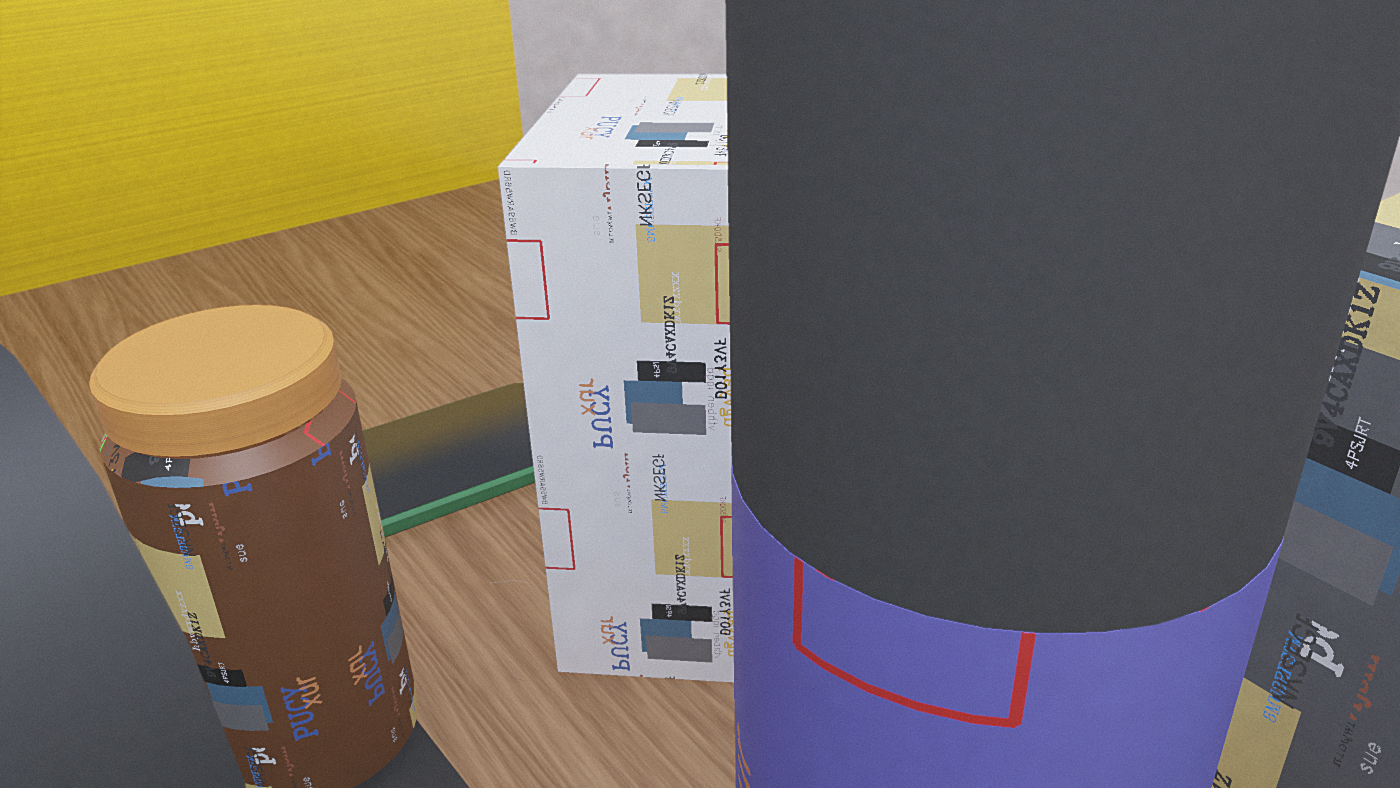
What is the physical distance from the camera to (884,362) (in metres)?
0.135

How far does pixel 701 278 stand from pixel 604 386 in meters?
0.043

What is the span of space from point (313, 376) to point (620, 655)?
0.142 m

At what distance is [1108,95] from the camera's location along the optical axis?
0.365 ft

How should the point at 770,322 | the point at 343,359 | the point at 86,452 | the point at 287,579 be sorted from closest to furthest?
the point at 770,322 → the point at 287,579 → the point at 86,452 → the point at 343,359

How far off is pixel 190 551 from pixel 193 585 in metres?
0.011

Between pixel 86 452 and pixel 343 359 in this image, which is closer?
pixel 86 452

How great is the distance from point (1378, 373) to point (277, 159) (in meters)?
0.646

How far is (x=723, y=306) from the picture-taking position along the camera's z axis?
0.289 meters

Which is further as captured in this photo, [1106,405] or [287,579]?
[287,579]

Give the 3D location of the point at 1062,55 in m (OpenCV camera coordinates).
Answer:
(0.036, -0.034, 0.110)

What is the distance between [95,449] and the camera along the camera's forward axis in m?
0.490

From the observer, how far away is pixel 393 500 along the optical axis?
435 mm

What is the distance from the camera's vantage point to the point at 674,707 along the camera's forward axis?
34.6cm

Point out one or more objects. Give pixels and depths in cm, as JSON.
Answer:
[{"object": "box", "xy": [629, 369], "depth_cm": 30.1}]

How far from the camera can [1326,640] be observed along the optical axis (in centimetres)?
26.0

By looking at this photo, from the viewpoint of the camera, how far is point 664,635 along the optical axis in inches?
13.67

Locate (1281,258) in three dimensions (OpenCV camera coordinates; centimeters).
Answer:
(6.5, -1.5, 12.3)
